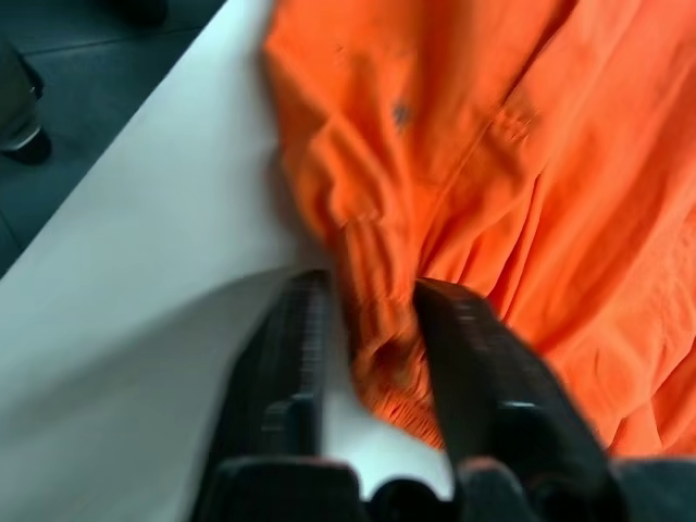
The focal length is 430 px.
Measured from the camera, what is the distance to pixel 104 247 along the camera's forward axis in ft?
0.302

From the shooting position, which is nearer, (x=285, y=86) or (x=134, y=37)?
(x=285, y=86)

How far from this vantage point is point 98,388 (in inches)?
3.74

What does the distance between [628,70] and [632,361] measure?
0.296 feet

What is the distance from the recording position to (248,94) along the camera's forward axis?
0.096 m

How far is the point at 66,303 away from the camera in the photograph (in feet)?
0.296

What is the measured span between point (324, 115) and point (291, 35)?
19 mm

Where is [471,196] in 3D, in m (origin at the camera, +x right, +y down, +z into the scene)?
(0.031, -0.015, 0.106)

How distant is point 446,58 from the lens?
0.101 meters

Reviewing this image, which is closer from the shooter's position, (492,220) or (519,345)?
(519,345)

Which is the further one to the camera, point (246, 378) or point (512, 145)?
point (512, 145)

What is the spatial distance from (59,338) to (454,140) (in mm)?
99

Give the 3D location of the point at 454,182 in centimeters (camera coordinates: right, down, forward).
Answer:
(2.6, -1.9, 10.5)

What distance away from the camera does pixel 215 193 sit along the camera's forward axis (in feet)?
0.320

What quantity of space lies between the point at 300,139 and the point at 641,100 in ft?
0.356

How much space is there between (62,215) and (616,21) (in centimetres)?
14.9

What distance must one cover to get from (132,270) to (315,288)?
0.042 m

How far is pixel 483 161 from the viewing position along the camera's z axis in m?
0.105

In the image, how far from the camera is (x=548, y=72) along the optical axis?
10.8 cm

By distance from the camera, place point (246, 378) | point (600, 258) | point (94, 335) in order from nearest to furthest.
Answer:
point (246, 378) < point (94, 335) < point (600, 258)

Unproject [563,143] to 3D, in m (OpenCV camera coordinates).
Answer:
(0.059, -0.031, 0.116)

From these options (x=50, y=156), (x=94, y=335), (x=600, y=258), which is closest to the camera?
(x=94, y=335)

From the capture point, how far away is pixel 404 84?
3.97 inches
